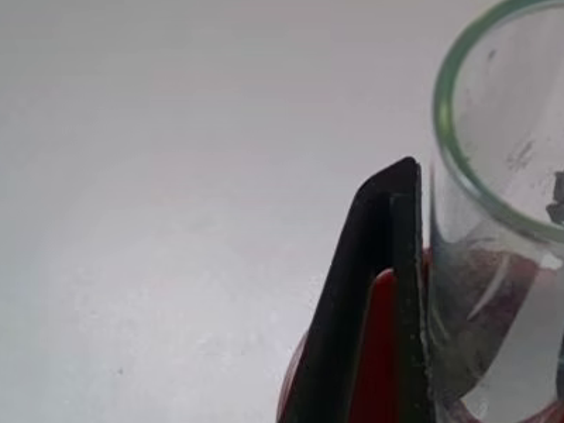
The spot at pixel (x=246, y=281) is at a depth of 32.0 centimeters.
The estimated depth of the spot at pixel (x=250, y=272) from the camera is 32.0 centimeters.
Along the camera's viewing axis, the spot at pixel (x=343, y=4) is 33.1 centimeters out.
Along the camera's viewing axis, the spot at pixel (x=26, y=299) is 35.3 centimeters out.
